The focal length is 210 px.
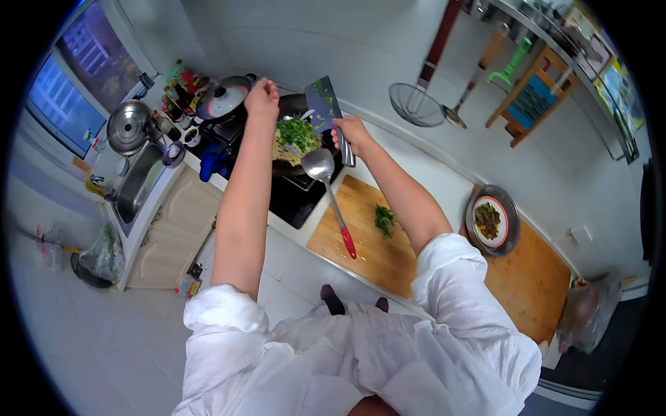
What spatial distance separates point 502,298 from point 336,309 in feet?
2.443

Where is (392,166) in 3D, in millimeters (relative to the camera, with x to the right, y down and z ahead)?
(114, -85, 380)

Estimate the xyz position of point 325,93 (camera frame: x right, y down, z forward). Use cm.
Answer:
(-1.6, -30.9, 49.3)

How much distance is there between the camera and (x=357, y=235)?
706mm

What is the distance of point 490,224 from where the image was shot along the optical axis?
0.683m

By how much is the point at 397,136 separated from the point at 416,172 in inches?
7.98

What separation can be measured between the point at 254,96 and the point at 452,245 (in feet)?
1.348

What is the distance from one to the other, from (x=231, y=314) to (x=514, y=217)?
0.985 meters

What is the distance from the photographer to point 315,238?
2.338 ft

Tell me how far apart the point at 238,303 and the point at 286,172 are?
0.576 meters

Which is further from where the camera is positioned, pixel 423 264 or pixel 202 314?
pixel 423 264

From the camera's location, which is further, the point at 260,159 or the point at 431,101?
the point at 431,101

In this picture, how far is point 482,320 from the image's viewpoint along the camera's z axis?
0.164 metres

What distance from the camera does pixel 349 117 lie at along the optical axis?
0.435m

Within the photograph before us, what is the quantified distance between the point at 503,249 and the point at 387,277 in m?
0.511

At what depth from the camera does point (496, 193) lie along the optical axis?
2.177ft

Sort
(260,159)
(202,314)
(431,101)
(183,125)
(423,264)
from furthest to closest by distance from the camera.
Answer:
(183,125) → (431,101) → (260,159) → (423,264) → (202,314)

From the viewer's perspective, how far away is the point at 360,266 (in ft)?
2.246

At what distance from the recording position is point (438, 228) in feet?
1.003

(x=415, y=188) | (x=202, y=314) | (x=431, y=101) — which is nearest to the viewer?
(x=202, y=314)

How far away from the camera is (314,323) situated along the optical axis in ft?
0.930

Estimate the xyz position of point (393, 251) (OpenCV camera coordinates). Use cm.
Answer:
(20.5, 13.0, 67.7)

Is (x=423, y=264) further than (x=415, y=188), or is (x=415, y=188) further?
(x=415, y=188)
